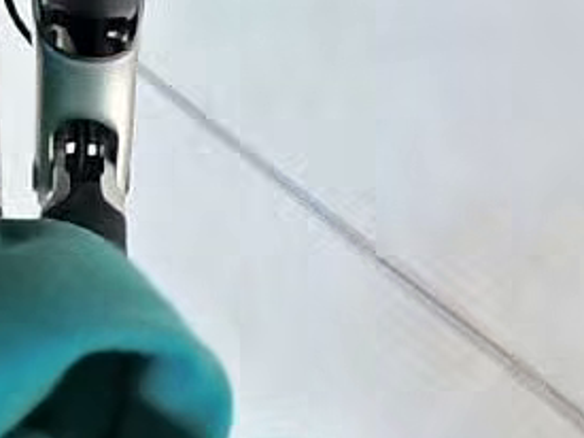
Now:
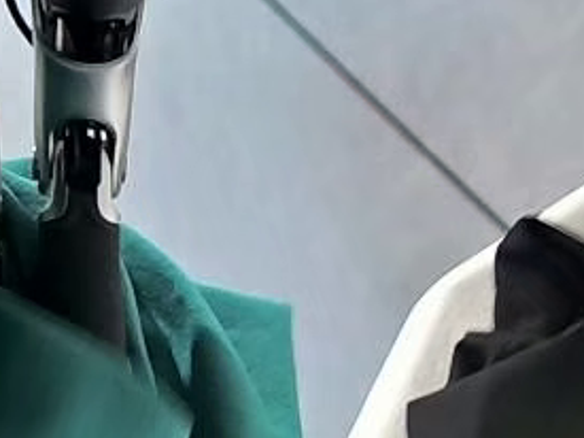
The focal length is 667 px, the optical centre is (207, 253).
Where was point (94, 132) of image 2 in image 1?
on the gripper
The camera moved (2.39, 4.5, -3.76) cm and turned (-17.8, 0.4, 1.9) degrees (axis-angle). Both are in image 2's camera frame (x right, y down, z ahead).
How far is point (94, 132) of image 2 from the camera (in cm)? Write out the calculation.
Same point in image 1: it moves with the camera, so can't triangulate
Depth ≈ 10.5 cm
